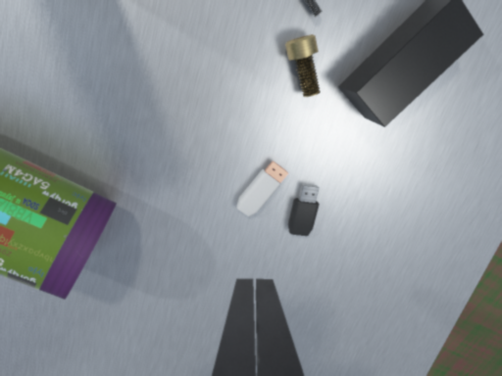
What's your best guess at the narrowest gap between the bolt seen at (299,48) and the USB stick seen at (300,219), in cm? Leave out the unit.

6.1

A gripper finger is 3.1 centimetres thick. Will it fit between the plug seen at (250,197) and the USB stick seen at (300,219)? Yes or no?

No

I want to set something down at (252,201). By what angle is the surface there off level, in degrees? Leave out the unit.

0

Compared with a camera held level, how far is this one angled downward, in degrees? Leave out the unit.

68

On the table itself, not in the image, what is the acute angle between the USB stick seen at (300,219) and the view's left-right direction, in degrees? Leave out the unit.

79

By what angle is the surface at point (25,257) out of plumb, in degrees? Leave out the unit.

89

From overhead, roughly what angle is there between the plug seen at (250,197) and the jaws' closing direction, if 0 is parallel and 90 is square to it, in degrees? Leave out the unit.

52

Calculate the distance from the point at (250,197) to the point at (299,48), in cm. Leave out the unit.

10.1

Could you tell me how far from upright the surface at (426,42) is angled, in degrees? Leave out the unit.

90

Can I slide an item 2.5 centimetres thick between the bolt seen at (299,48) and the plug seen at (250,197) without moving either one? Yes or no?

Yes

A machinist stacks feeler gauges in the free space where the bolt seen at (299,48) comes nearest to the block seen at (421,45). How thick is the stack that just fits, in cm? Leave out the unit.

1.4

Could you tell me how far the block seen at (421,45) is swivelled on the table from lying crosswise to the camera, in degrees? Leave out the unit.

44

